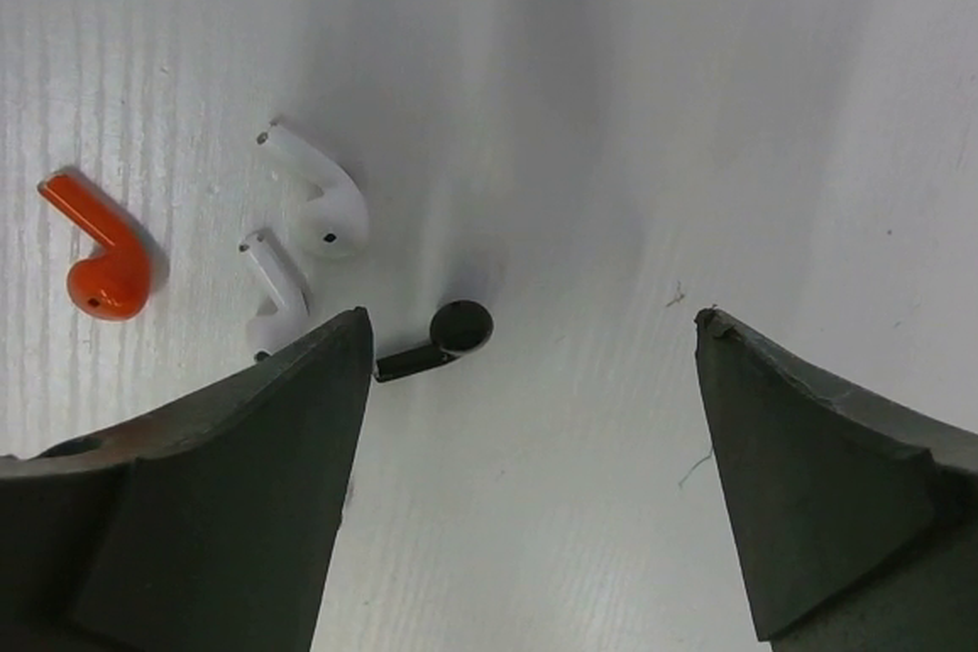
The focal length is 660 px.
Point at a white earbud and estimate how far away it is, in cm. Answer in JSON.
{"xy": [329, 227], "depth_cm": 15.4}
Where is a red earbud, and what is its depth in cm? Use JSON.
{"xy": [110, 280], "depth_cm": 13.6}
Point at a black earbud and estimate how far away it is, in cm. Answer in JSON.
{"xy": [461, 329], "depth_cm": 16.2}
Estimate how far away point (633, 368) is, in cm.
18.9
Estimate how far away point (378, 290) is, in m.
0.162
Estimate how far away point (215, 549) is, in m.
0.078
